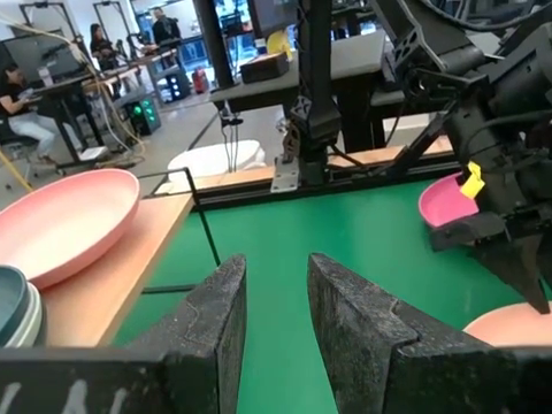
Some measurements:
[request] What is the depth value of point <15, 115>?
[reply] The camera sees point <15, 115> at a depth of 3.379m.
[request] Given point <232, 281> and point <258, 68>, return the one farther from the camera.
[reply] Of point <232, 281> and point <258, 68>, the camera is farther from point <258, 68>.
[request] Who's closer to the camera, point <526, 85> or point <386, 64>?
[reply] Checking point <526, 85> against point <386, 64>, the one with less depth is point <526, 85>.
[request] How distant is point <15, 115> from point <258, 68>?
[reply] The actual distance between point <258, 68> and point <15, 115> is close to 3.468m.
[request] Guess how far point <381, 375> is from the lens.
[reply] Seen from the camera, point <381, 375> lies at a depth of 0.063m.
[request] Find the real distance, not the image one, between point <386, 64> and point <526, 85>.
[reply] The real-world distance between point <386, 64> and point <526, 85> is approximately 0.723m.
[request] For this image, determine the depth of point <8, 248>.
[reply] Measured from the camera, point <8, 248> is 0.379m away.
